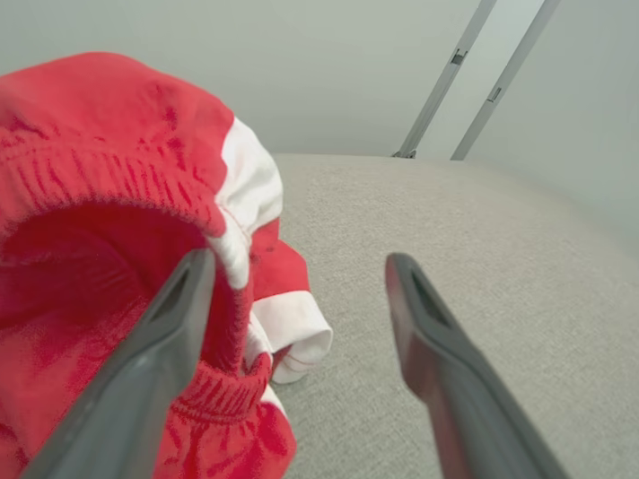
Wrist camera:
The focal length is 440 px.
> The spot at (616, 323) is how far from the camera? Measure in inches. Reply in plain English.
The z-distance from the camera to the spot at (616, 323) is 16.8 in.
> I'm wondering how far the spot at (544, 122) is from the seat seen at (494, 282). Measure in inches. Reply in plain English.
Going straight from the seat seen at (494, 282) to the spot at (544, 122) covers 28.5 in.
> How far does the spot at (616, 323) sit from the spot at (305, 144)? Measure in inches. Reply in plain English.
From the spot at (305, 144) to the spot at (616, 323) it is 26.5 in.
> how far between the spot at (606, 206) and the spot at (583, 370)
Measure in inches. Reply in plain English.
A straight line from the spot at (606, 206) to the spot at (583, 370) would be 24.4 in long.
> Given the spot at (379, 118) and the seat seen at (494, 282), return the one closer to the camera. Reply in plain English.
In the comparison between the spot at (379, 118) and the seat seen at (494, 282), the closer to the camera is the seat seen at (494, 282).
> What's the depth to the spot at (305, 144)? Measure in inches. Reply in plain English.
The spot at (305, 144) appears at a camera distance of 37.2 in.
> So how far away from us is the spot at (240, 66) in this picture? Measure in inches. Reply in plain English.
The z-distance from the camera to the spot at (240, 66) is 27.8 in.
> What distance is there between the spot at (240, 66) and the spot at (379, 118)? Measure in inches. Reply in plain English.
In the real scene, the spot at (240, 66) and the spot at (379, 118) are separated by 18.0 in, point to point.
